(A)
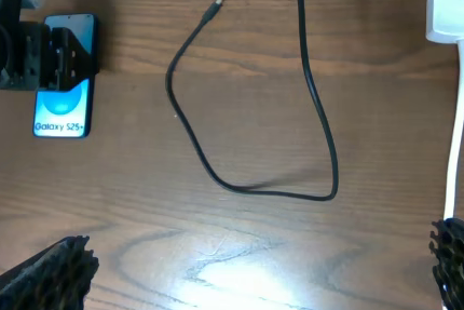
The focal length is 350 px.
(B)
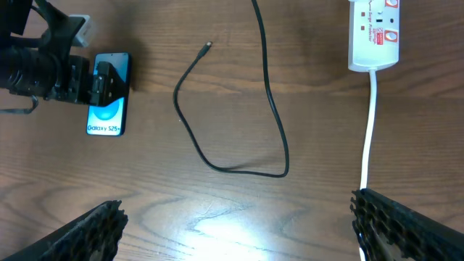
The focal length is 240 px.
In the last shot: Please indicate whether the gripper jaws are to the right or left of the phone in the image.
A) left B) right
B

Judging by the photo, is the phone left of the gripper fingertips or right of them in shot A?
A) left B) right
A

